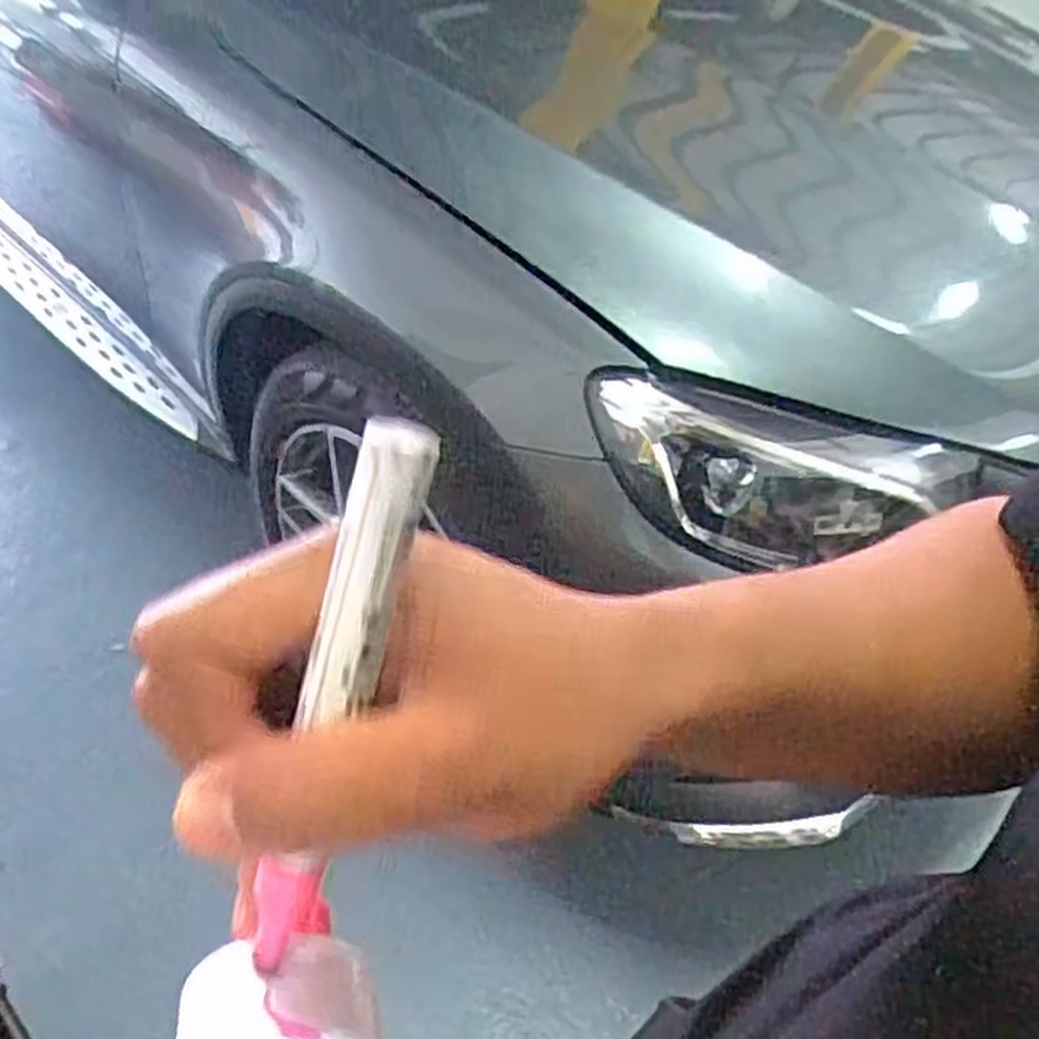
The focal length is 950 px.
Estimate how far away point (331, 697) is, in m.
0.20
